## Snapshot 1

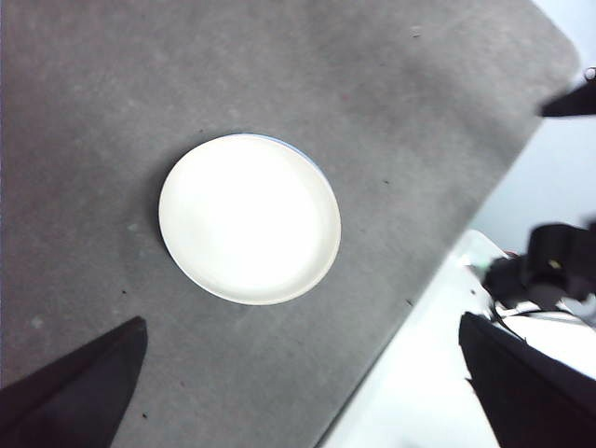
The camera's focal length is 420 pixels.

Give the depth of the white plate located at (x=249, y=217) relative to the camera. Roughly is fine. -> roughly 494 mm
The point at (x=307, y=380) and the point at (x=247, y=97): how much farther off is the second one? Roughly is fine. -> roughly 84 mm
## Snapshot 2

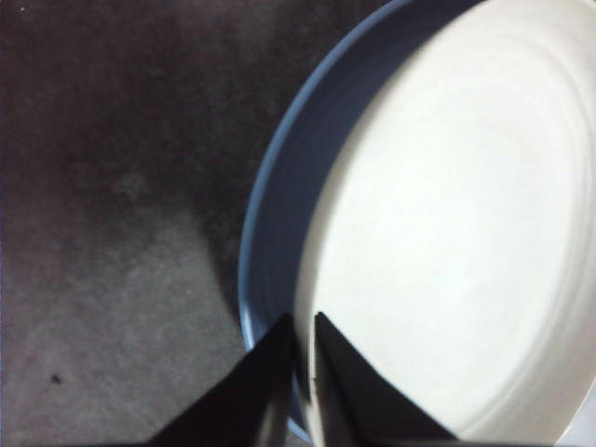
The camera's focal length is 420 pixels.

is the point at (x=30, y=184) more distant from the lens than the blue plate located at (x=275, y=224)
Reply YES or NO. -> NO
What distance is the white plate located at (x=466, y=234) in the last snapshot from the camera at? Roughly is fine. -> roughly 178 mm
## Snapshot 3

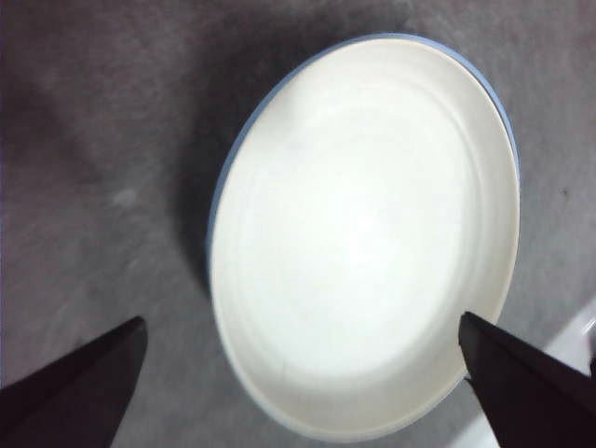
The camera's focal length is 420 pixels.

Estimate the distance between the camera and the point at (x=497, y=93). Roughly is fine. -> roughly 283 mm
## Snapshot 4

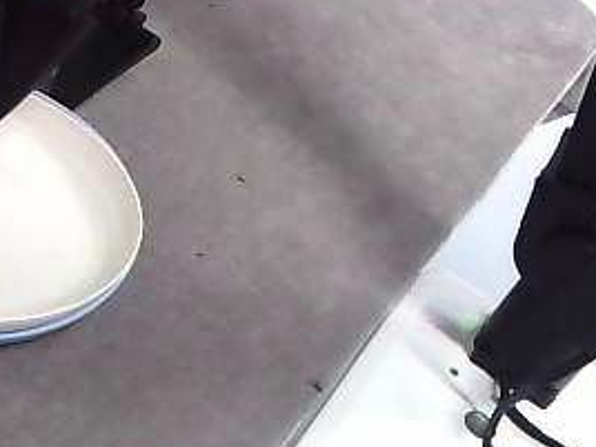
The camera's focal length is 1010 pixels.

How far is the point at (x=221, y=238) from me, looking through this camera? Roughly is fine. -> roughly 621 mm
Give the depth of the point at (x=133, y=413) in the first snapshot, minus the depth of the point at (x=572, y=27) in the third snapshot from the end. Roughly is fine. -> 244 mm
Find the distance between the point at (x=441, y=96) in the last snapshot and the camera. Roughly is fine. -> roughly 828 mm
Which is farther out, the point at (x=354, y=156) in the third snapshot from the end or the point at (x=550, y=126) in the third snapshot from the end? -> the point at (x=550, y=126) in the third snapshot from the end
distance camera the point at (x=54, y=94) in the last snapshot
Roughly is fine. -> roughly 619 mm
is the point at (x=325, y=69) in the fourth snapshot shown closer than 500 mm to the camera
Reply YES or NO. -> NO
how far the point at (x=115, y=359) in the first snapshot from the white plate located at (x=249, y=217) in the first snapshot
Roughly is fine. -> roughly 392 mm
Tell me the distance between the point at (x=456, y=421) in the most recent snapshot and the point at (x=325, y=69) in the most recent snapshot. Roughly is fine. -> roughly 316 mm
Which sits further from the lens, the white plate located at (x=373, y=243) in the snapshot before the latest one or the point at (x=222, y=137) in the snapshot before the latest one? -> the white plate located at (x=373, y=243) in the snapshot before the latest one
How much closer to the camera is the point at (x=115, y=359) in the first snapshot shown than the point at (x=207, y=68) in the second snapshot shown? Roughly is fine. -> 36 mm
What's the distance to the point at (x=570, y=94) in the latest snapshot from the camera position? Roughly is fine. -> roughly 944 mm
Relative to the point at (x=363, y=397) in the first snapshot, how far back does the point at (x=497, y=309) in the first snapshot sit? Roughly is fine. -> roughly 81 mm
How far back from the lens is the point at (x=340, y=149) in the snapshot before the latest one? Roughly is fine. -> roughly 221 mm
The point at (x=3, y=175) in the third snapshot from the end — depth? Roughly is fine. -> roughly 122 mm
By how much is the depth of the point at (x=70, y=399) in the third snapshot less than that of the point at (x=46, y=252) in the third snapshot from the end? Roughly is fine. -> 43 mm
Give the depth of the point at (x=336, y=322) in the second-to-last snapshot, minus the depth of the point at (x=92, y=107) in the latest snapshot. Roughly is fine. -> -412 mm
